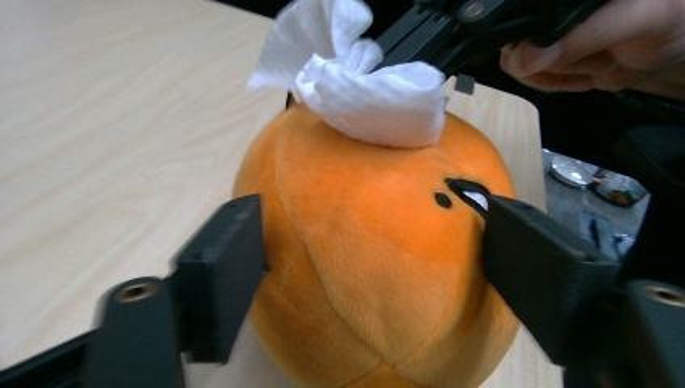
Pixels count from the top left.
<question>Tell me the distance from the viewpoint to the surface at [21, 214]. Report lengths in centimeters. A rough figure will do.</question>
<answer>19 cm</answer>
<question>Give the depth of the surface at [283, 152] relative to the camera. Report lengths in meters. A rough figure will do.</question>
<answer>0.10 m</answer>
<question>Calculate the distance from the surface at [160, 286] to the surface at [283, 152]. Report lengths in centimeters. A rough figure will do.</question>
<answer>5 cm</answer>
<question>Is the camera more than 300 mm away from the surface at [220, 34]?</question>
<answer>Yes</answer>
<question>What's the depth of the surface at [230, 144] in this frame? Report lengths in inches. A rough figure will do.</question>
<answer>10 in</answer>
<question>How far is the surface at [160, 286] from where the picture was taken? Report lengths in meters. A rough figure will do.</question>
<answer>0.06 m</answer>
